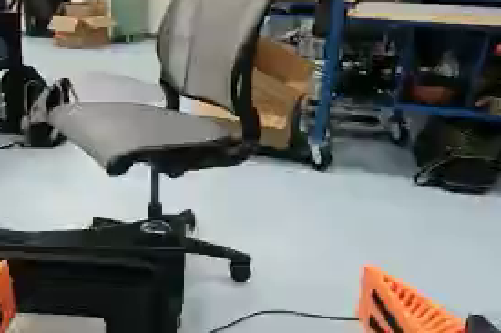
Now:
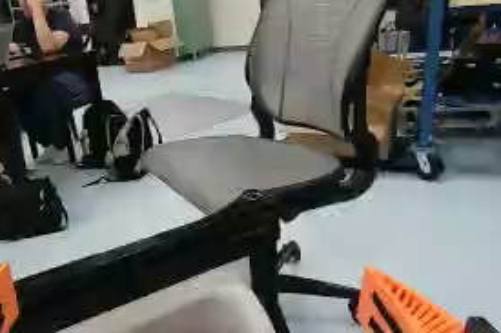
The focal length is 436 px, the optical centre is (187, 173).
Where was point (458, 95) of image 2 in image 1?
[349, 97]
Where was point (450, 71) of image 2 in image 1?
[346, 76]
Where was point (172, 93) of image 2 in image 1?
[100, 71]
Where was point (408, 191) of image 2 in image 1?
[301, 177]
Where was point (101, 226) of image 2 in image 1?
[12, 189]
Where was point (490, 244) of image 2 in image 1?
[357, 225]
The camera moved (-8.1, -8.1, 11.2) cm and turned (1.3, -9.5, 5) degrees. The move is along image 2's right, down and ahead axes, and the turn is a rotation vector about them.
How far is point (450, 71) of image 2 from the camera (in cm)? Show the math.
In image 1: (346, 76)
Lens distortion: small
Corrected for the turn = (346, 76) rotated by (-1.3, 9.5, -5) degrees = (423, 62)
Parallax in x = 423 − 450 = -27 px
Pixels from centre = 423 − 187 = 236 px
Depth = (focal length × move right − pixels from centre × move ahead) / parallax = (436 × (-8.1) − 236 × 11.2) / (-27) = (-3531.6 − 2643.2) / (-27) = -6174.8 / (-27) = 228.7 cm
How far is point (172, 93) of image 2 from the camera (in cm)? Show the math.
In image 1: (100, 71)
Lens distortion: small
Corrected for the turn = (100, 71) rotated by (-1.3, 9.5, -5) degrees = (166, 88)
Parallax in x = 166 − 172 = -6 px, too small to triangulate
Depth ≈ 489.3 cm
